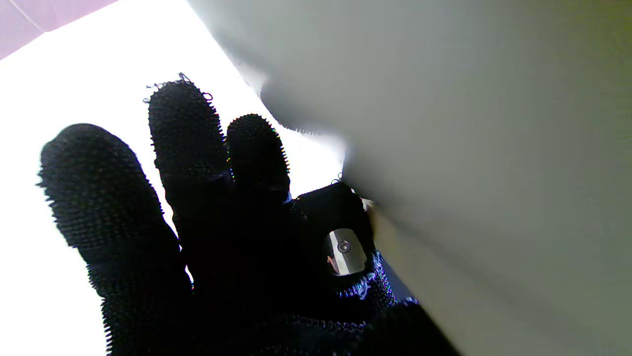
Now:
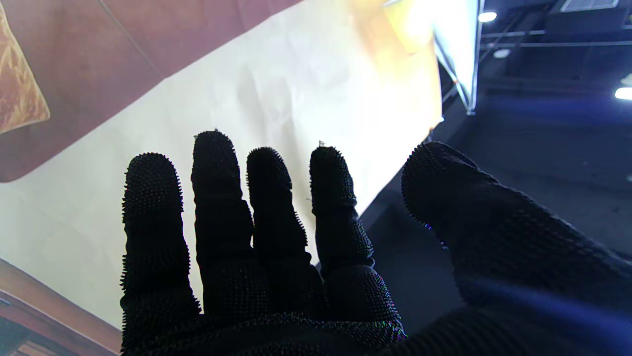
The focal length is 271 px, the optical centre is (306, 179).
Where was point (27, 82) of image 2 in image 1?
out of view
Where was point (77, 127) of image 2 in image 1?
out of view
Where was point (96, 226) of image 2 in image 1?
out of view
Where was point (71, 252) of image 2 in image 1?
out of view
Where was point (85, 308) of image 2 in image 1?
out of view
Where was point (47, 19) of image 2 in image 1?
out of view
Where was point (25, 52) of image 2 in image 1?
out of view
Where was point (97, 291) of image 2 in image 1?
out of view
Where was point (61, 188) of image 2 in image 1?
out of view
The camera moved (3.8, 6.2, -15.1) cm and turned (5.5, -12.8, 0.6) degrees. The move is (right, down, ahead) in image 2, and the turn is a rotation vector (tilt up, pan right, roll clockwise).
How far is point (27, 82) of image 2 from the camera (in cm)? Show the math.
Match in image 1: out of view, so can't triangulate
Depth by eye ≈ 53.6 cm
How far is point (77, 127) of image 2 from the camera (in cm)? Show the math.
Match in image 1: out of view, so can't triangulate
Depth by eye ≈ 61.2 cm
